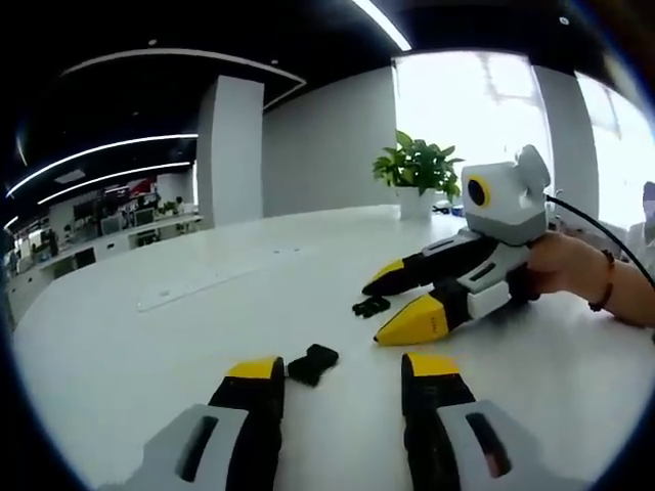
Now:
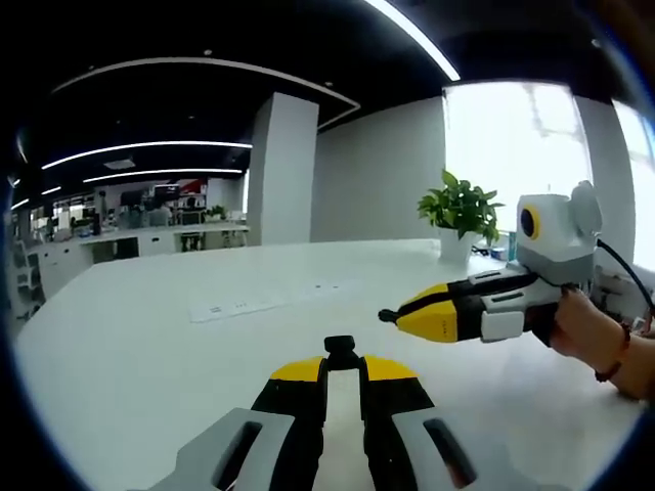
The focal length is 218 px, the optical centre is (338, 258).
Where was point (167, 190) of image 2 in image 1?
[117, 194]
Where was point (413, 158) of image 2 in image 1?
[363, 128]
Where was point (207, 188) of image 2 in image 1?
[157, 186]
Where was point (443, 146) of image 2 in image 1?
[393, 114]
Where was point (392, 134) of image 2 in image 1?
[340, 107]
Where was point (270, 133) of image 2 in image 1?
[215, 119]
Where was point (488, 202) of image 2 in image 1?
[446, 158]
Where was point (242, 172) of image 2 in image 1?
[190, 163]
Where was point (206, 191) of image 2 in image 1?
[156, 189]
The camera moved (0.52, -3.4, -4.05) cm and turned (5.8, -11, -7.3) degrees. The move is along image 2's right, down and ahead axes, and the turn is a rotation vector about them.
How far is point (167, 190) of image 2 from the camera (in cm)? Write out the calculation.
Match in image 1: (117, 194)
Lens distortion: too large to triangulate
Depth by eye ≈ 277.2 cm
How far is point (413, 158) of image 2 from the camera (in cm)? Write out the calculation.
Match in image 1: (363, 128)
Lens distortion: too large to triangulate
Depth by eye ≈ 225.2 cm
